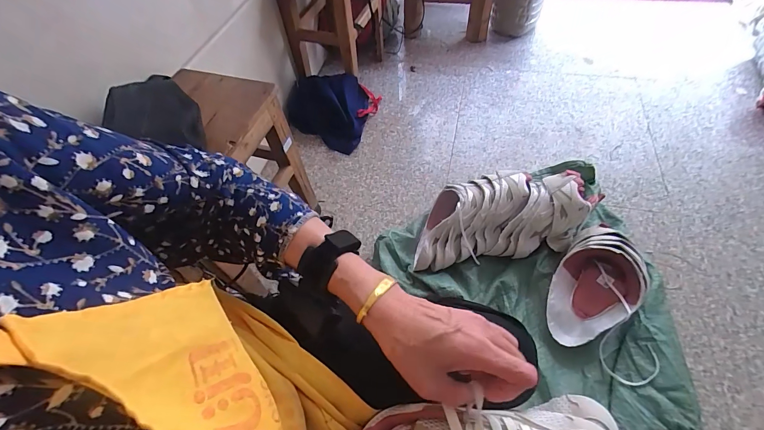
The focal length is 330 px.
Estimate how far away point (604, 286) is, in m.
0.676
